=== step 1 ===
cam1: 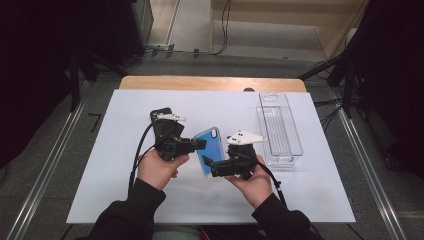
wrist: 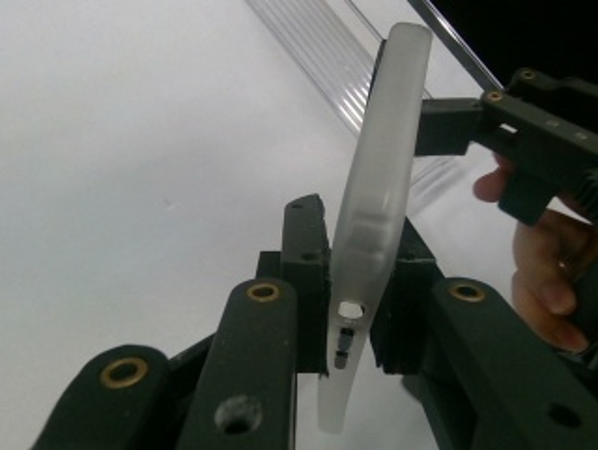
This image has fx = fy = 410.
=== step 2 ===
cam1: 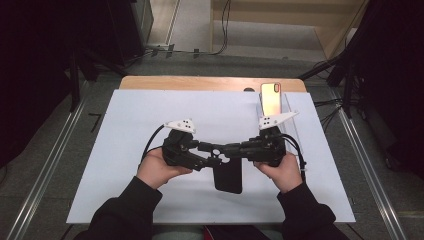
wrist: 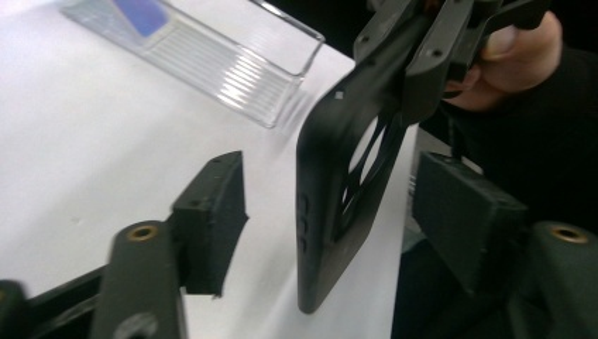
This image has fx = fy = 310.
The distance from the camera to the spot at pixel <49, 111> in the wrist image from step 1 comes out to 0.233 m.
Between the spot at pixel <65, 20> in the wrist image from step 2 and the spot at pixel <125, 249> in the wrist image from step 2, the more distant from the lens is the spot at pixel <65, 20> in the wrist image from step 2.
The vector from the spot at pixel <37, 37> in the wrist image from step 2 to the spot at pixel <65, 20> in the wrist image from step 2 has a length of 0.037 m.
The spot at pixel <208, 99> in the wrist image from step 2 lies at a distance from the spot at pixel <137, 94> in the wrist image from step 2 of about 0.066 m.
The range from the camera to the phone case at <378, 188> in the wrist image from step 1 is 0.075 m.
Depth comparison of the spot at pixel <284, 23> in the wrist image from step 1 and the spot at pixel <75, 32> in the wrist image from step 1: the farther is the spot at pixel <284, 23> in the wrist image from step 1.
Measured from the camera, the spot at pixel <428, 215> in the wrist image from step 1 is 0.340 m away.
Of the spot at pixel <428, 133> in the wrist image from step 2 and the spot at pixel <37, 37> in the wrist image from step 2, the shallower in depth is the spot at pixel <37, 37> in the wrist image from step 2.
